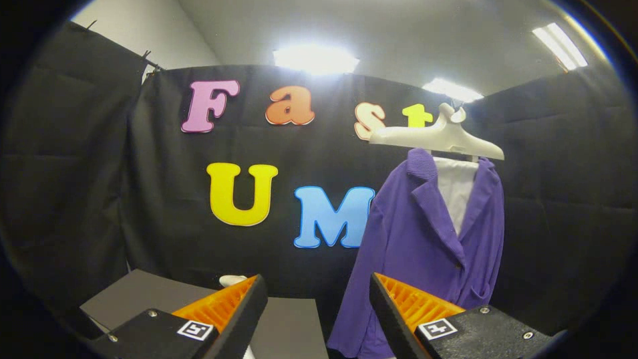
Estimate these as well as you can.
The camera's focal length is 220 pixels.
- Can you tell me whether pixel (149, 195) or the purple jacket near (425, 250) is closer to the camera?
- the purple jacket near (425, 250)
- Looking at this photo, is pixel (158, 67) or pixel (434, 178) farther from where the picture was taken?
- pixel (158, 67)
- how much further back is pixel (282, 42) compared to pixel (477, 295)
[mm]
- 1479 millimetres
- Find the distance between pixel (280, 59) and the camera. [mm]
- 1933 millimetres
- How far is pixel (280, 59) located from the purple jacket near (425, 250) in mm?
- 2301 millimetres
